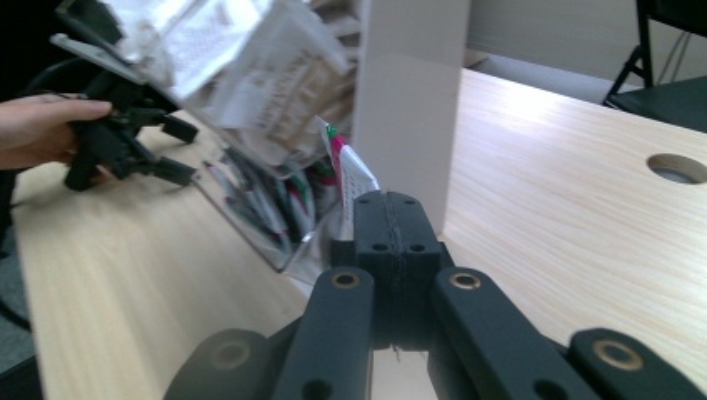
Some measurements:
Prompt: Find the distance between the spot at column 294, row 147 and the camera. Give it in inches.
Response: 6.7 in

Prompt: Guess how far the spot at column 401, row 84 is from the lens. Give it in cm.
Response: 19.0 cm

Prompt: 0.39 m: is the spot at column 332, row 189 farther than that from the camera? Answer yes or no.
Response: no

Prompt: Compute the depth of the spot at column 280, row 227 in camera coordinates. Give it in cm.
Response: 21.5 cm

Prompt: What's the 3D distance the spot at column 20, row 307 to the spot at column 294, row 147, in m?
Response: 1.356 m

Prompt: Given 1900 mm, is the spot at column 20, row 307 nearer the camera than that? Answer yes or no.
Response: yes

